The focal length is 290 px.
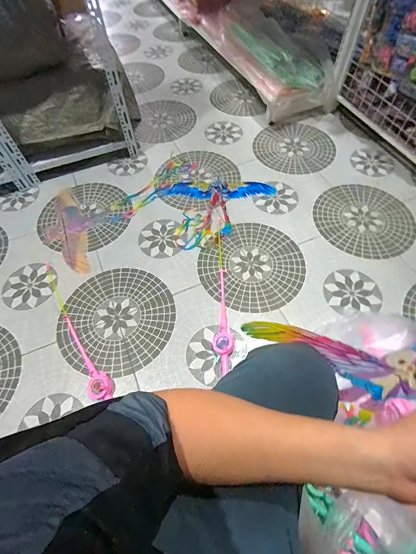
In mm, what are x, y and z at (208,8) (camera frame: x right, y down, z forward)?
(5, -1604, 1728)

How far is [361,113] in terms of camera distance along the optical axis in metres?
1.319

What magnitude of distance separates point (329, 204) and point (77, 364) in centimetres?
107.5

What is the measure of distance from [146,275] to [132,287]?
65mm

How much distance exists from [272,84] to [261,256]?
36.26 inches

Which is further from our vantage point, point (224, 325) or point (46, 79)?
point (46, 79)

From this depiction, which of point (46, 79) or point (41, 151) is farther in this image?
point (41, 151)

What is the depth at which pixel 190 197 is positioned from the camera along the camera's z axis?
1.220 meters

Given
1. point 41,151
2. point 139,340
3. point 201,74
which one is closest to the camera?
point 139,340

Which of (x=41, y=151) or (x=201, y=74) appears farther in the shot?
(x=201, y=74)

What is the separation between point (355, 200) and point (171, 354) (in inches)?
36.78

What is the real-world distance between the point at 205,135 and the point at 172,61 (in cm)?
80.7

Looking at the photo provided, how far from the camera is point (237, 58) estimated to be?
1.578 meters

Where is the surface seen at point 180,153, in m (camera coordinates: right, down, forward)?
(-0.128, -0.577, 1.355)

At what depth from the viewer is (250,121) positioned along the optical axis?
4.761 feet

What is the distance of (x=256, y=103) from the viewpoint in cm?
154.6

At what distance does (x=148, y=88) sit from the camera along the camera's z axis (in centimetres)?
163.4

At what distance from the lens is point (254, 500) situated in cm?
34.9

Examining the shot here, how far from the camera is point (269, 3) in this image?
5.306 feet

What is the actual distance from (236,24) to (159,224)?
4.468 feet

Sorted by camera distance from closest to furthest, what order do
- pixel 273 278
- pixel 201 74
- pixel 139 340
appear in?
pixel 139 340 → pixel 273 278 → pixel 201 74

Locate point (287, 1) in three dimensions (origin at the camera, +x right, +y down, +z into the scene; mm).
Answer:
(433, -1495, 1572)

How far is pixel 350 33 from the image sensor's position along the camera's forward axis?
47.34 inches
